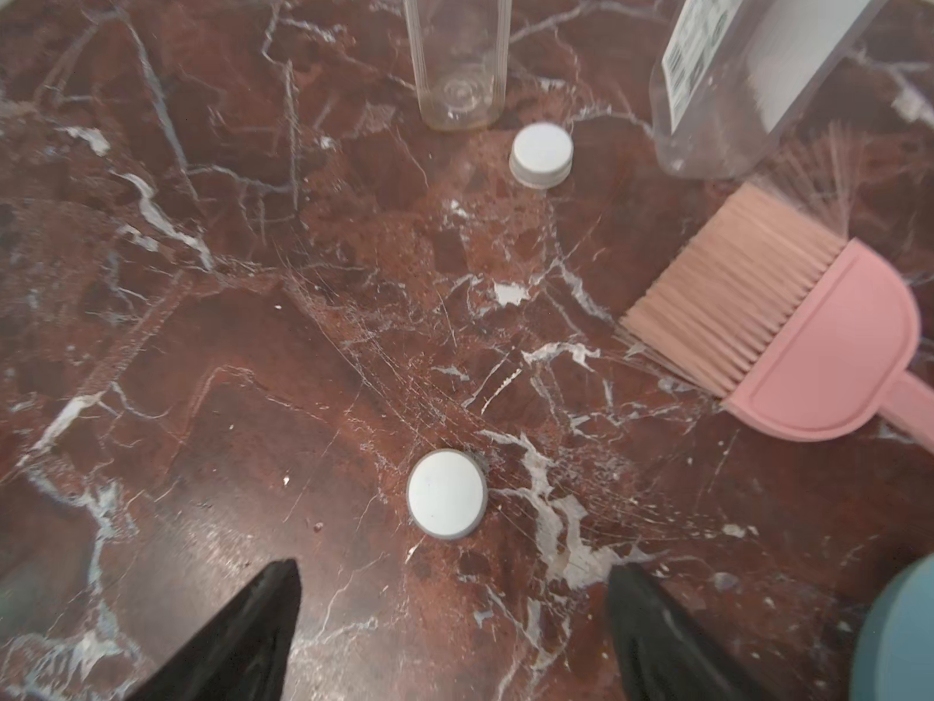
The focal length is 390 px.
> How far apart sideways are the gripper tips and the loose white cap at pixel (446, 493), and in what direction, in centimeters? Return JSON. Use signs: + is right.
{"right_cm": -0.3}
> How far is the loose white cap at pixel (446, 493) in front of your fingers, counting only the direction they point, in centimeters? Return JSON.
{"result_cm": 8.1}
